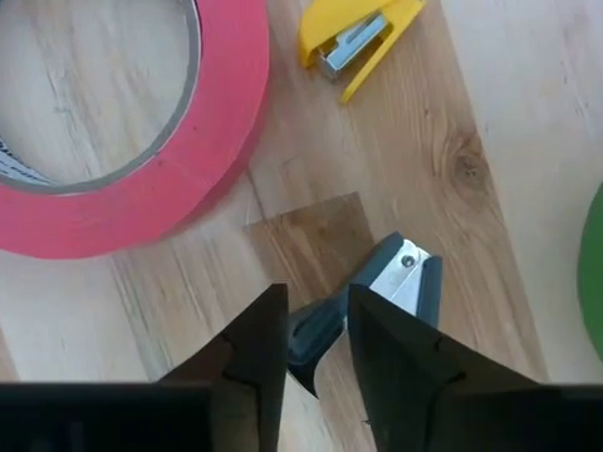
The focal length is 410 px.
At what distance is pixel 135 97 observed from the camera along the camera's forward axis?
13.3 centimetres

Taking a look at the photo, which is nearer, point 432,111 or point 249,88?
point 249,88

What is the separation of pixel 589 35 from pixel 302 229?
113 millimetres

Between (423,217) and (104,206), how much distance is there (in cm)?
9.9

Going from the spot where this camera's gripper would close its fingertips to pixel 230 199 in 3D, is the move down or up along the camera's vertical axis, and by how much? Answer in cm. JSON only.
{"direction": "up", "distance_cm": 2.9}

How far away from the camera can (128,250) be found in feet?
0.441

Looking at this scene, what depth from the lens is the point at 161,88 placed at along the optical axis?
0.436 feet

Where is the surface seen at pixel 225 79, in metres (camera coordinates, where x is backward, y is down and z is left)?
(-0.110, -0.040, 0.021)

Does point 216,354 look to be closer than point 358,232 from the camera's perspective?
Yes

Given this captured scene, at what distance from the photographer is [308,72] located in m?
0.134

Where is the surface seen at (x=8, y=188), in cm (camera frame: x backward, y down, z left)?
(-11.0, -1.0, 8.2)

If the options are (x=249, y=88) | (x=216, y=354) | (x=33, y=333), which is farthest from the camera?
(x=33, y=333)

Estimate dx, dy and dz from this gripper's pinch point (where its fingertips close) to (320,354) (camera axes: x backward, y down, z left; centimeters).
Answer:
(-0.7, 1.7, -0.1)

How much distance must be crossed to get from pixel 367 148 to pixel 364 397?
0.078 m

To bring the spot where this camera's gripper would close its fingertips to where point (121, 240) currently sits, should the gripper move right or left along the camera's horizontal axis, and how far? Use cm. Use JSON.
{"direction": "left", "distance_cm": 5.5}

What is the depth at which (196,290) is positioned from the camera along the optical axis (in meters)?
0.135

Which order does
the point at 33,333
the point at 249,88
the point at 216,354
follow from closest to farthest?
1. the point at 216,354
2. the point at 249,88
3. the point at 33,333

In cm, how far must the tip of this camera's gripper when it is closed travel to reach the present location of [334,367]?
4.0

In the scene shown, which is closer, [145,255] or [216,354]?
[216,354]

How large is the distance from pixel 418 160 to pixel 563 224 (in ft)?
0.173

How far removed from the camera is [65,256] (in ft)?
0.362

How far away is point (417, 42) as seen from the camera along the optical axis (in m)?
0.135

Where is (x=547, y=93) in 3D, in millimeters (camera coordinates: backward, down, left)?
(-136, -43, -80)

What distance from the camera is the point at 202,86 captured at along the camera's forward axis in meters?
0.111

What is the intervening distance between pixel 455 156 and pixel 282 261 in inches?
2.64

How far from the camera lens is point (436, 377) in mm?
61

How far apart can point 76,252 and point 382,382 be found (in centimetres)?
8.8
